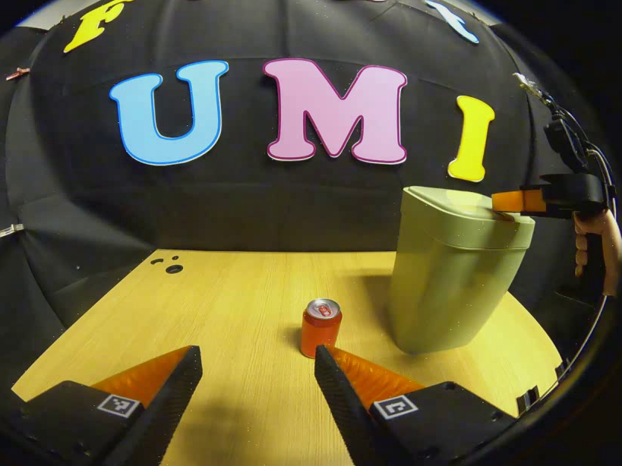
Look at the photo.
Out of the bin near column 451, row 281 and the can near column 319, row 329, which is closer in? bin
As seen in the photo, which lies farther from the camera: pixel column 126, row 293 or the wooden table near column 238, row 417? pixel column 126, row 293
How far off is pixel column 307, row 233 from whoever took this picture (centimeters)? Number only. 70.4
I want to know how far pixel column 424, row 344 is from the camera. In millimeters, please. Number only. 351
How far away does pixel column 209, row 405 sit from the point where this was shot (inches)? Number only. 9.7
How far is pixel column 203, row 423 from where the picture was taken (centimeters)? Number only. 21.2
